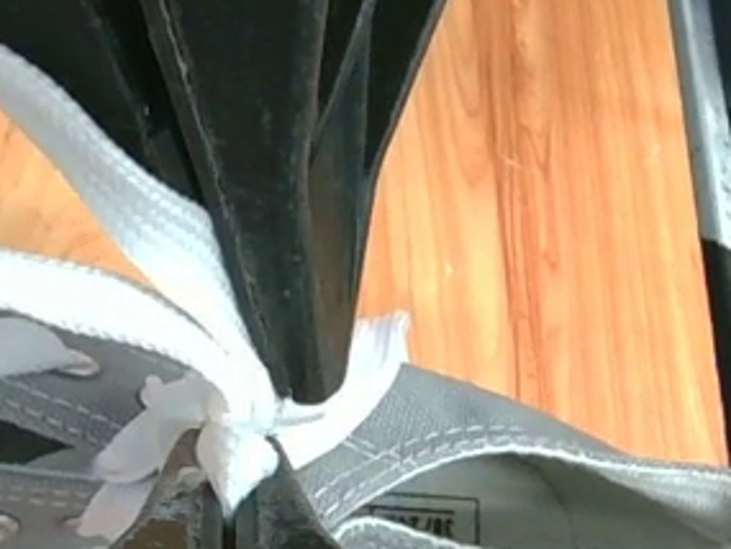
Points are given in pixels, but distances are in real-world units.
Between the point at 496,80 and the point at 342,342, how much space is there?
18.6 centimetres

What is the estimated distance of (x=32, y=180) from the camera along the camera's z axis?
0.233 metres

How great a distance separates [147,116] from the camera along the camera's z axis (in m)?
0.106

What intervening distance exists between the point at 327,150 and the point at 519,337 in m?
0.174

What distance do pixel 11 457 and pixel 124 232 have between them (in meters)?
0.067

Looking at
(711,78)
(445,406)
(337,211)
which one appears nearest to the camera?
(337,211)

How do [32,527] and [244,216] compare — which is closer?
[244,216]

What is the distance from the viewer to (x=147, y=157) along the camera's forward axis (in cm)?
10.8

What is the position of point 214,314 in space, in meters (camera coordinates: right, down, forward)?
(-0.017, 0.004, 0.119)

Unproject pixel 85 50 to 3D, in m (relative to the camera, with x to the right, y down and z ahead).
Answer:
(-0.025, -0.020, 0.099)

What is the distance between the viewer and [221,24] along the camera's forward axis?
0.093 meters

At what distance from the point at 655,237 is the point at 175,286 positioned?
0.227m

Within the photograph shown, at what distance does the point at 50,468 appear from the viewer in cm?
16.1

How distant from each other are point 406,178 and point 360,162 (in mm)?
149

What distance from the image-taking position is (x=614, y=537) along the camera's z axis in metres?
0.198

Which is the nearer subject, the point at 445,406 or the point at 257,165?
the point at 257,165

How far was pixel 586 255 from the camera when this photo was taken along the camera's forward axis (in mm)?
303

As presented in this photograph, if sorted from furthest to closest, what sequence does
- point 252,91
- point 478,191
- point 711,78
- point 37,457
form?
point 711,78 → point 478,191 → point 37,457 → point 252,91

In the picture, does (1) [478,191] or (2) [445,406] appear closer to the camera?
(2) [445,406]

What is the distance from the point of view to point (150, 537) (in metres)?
0.103

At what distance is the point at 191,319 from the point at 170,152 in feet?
0.065

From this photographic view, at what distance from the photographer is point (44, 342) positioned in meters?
0.159

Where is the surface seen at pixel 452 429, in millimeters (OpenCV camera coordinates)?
(14, 26, 184)
